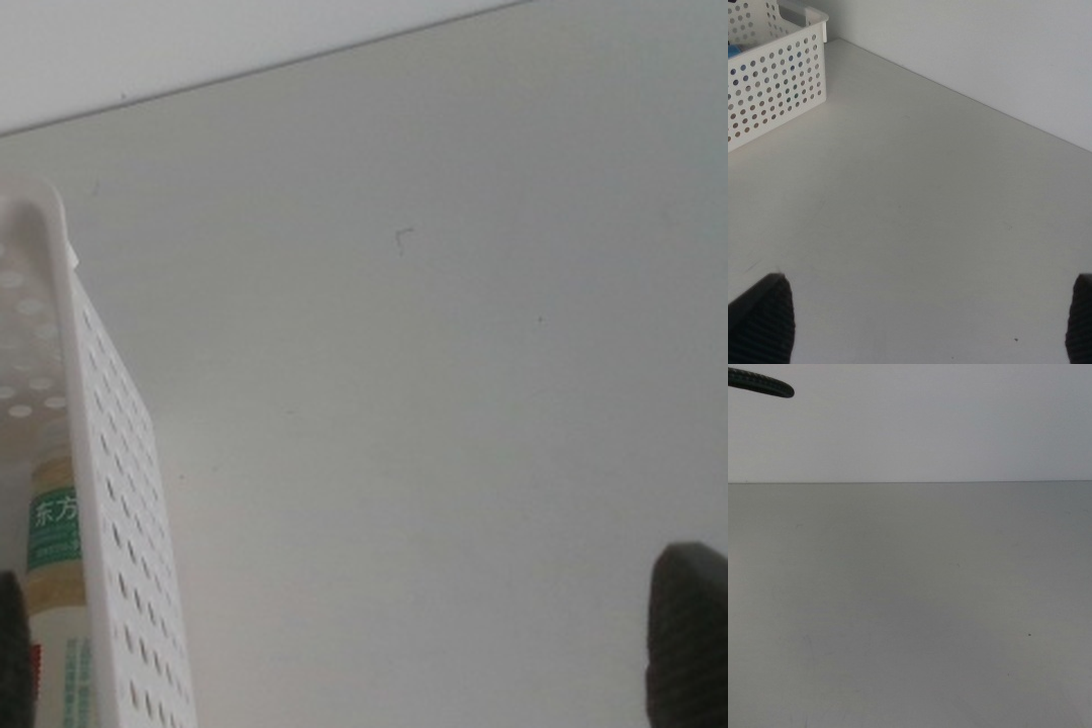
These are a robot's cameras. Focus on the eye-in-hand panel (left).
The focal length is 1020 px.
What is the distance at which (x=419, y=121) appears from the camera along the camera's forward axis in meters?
0.50

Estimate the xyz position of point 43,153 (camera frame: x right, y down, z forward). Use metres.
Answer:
(-0.165, -0.108, 0.520)

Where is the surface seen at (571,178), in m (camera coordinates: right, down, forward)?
(0.094, -0.085, 0.471)

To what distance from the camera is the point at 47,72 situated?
0.50 meters

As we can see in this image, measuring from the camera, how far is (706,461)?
39.9 centimetres

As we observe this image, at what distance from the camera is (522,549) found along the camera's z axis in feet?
1.28

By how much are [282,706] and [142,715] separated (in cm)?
11.8

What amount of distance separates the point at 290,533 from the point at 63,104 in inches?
10.36

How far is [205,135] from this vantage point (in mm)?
512

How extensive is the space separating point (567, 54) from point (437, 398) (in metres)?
0.20

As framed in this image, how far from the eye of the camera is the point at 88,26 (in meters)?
0.48

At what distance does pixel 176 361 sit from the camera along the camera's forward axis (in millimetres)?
450

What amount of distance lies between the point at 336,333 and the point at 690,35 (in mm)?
230

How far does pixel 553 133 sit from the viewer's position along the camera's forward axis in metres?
0.48

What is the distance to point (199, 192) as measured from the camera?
49.5cm

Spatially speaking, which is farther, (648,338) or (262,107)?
(262,107)

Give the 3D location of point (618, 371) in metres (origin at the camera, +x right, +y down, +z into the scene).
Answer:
(0.104, 0.003, 0.422)

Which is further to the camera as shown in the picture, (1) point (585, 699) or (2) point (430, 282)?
(2) point (430, 282)

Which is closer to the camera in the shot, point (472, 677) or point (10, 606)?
point (10, 606)

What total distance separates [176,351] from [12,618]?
1.142ft

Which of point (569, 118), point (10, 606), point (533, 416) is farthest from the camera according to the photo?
point (569, 118)

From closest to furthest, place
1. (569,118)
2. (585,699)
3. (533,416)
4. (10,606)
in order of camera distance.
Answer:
1. (10,606)
2. (585,699)
3. (533,416)
4. (569,118)

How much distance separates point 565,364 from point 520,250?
0.06m
